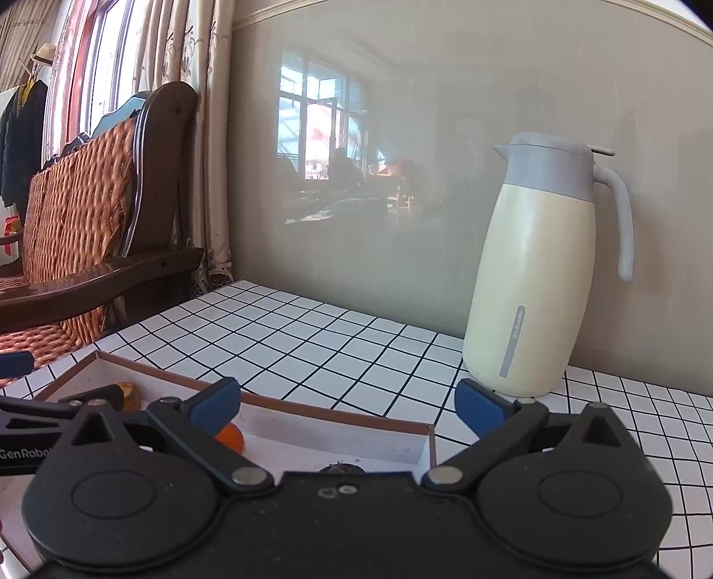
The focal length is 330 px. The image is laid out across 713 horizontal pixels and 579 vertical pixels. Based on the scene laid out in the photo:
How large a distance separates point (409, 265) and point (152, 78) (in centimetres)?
73.2

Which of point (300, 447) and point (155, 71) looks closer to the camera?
point (300, 447)

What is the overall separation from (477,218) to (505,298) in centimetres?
17.0

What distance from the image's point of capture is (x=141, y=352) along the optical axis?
0.371m

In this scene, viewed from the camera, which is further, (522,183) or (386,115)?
(386,115)

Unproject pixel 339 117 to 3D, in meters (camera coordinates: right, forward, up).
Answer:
(-0.013, 0.482, 0.302)

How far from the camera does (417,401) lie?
12.93 inches

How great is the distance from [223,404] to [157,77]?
80.2 cm

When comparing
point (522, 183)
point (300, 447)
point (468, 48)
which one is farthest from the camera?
point (468, 48)

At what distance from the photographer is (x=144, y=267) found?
491mm

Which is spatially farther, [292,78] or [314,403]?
[292,78]

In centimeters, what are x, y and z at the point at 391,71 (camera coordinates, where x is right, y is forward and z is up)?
(6.6, 41.6, 35.5)

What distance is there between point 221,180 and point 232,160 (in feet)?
0.166

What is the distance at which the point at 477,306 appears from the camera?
0.351 m

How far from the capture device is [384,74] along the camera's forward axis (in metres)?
0.423

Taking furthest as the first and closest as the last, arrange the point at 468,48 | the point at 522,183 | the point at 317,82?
1. the point at 317,82
2. the point at 468,48
3. the point at 522,183

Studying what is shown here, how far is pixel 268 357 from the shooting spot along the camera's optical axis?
1.282 ft

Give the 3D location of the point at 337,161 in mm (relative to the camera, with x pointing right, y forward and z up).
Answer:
(-18, 509, 232)

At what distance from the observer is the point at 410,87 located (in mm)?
413

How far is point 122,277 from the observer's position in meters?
0.455

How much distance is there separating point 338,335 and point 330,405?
14.7cm

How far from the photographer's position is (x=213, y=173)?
0.585m

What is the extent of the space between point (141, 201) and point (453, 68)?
0.568 metres
